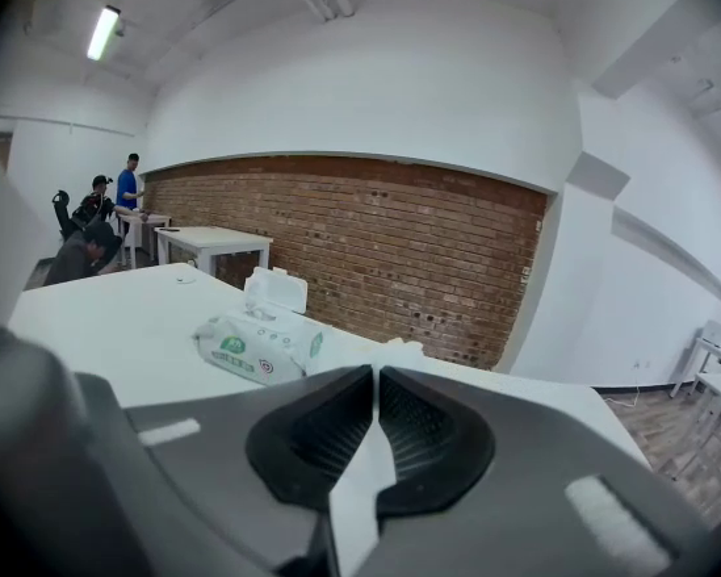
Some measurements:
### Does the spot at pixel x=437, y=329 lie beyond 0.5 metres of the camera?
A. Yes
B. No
A.

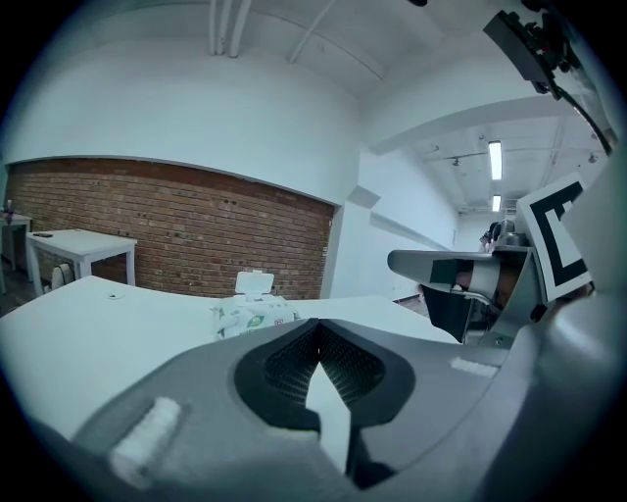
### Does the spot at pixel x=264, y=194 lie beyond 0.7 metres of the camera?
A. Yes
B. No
A.

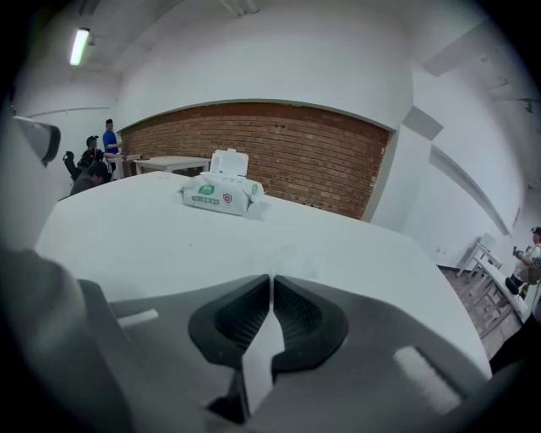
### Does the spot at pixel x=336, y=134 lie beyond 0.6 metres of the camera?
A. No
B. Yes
B.

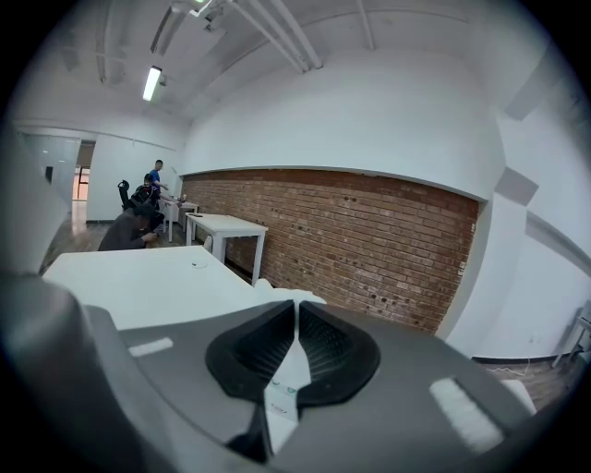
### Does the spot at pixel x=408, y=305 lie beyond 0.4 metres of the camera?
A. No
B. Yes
B.

